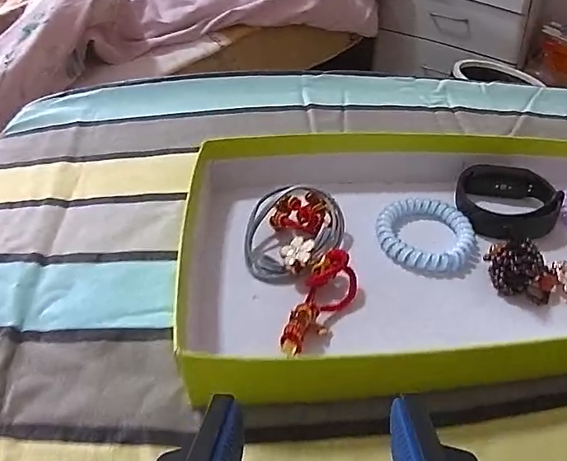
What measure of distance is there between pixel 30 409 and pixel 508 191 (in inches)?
11.06

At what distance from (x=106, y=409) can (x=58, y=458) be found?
2.9 cm

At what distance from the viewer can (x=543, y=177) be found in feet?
0.983

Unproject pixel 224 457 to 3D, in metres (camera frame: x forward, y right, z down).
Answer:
(0.094, -0.012, 0.045)

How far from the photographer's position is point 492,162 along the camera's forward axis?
0.296m

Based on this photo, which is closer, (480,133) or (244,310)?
(244,310)

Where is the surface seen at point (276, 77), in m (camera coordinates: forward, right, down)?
(0.413, -0.007, -0.128)

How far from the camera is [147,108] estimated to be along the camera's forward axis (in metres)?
0.380

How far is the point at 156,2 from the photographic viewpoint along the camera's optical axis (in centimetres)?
82.4

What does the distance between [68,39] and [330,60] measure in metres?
0.757

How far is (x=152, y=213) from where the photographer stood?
282 mm

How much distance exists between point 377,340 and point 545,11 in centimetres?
153.7

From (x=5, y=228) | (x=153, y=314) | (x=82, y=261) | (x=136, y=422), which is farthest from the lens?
(x=5, y=228)

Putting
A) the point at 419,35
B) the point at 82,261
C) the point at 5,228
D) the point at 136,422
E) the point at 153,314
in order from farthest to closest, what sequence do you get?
the point at 419,35
the point at 5,228
the point at 82,261
the point at 153,314
the point at 136,422

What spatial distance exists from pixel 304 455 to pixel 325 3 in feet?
3.353

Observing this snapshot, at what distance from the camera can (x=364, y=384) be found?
7.10 inches

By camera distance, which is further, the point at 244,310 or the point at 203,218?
the point at 203,218

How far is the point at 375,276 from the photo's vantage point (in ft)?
0.789

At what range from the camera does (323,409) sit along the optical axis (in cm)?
18.7

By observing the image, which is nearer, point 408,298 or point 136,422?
point 136,422

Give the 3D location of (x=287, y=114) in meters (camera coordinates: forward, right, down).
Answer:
(0.369, 0.002, -0.086)

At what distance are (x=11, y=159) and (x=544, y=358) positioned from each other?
36.0 cm

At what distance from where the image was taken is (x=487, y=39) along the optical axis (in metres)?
1.126
